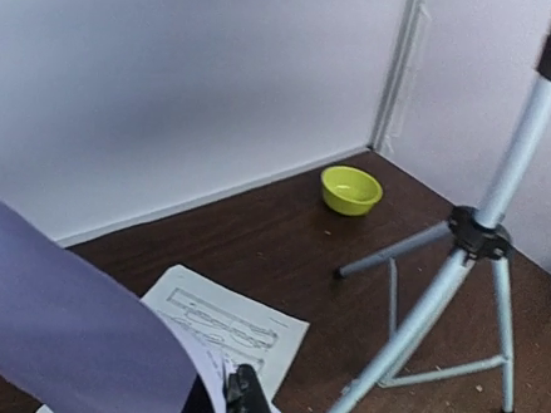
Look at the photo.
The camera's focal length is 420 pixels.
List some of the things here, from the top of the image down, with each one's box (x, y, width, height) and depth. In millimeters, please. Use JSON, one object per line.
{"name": "yellow-green bowl", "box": [321, 166, 62, 50], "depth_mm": 785}
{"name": "black object", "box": [448, 206, 65, 54], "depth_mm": 287}

